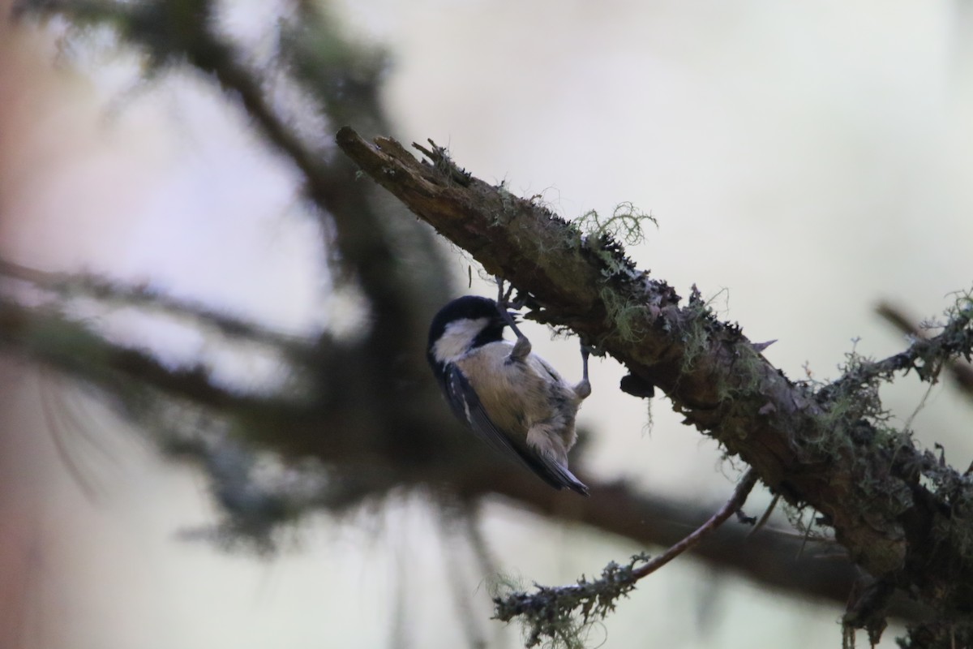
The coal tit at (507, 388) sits 454 mm from the camera.
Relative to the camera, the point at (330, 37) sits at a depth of 411 mm.
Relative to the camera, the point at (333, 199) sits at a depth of 412 mm.
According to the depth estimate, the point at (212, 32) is 399 mm from the camera.
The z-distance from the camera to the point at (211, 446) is 442 mm.
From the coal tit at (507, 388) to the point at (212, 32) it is 185 mm.
